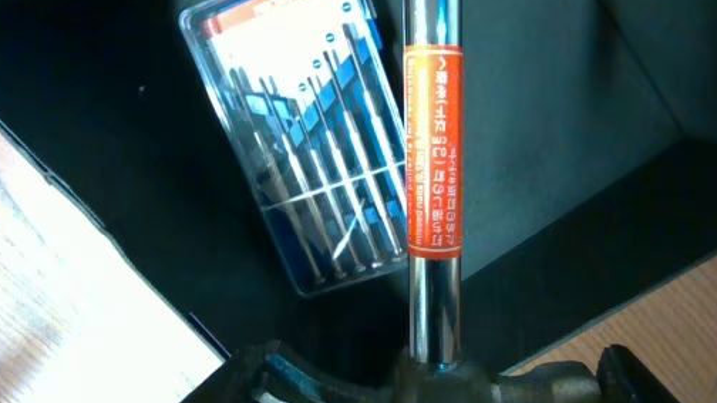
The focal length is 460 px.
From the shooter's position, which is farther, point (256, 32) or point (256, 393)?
point (256, 32)

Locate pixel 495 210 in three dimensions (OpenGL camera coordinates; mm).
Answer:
(62, -4, -206)

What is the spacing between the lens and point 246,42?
7.64 inches

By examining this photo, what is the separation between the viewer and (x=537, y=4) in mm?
182

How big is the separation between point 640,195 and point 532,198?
43 millimetres

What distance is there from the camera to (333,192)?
0.204m

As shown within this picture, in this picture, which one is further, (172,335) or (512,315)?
(172,335)

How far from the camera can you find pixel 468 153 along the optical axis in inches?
7.90

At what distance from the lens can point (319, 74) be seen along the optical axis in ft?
0.637

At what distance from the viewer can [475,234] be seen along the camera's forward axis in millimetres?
210

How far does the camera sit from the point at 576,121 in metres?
0.192

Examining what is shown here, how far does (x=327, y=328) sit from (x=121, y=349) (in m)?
0.128

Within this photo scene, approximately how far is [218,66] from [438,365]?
6.34 inches

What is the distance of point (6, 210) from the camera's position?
0.785 feet

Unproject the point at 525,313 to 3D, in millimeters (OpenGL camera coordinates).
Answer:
(59, -40, -161)

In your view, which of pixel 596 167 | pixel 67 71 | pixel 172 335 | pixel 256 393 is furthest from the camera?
pixel 172 335

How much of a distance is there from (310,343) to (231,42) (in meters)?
0.131

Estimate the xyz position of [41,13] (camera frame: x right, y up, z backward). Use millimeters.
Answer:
(-110, 66, -165)

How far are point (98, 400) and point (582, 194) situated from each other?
0.935 ft

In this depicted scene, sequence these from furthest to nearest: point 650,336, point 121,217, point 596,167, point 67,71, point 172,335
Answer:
point 172,335 > point 650,336 > point 596,167 > point 67,71 > point 121,217

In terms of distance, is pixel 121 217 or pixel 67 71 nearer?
pixel 121 217

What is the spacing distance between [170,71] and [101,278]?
117mm

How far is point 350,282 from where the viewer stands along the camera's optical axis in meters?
0.211
